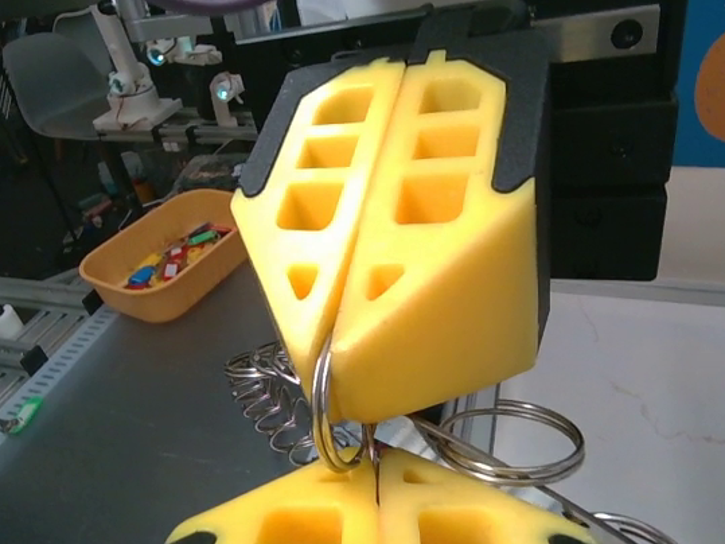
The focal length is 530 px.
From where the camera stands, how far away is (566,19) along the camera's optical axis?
0.112m

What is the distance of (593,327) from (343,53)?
57.4cm

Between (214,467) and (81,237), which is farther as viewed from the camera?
(81,237)

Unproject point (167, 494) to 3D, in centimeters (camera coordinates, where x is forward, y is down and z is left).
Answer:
(49.4, 21.0, 18.4)

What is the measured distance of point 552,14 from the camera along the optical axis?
11.3cm

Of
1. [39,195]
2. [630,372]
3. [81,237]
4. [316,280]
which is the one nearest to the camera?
[316,280]

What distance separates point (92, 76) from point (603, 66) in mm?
2242

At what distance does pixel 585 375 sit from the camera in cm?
55.5

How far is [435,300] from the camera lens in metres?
0.068

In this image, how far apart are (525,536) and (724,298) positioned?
718mm

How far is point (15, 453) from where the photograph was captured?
1.813 feet

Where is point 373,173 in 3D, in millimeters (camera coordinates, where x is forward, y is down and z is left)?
(83, -15, -2)

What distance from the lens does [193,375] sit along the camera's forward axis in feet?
2.018

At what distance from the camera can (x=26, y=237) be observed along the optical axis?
2.595 m

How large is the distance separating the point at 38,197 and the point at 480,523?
3420 millimetres

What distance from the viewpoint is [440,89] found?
0.306 ft

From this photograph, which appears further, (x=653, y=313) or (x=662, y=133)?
(x=653, y=313)
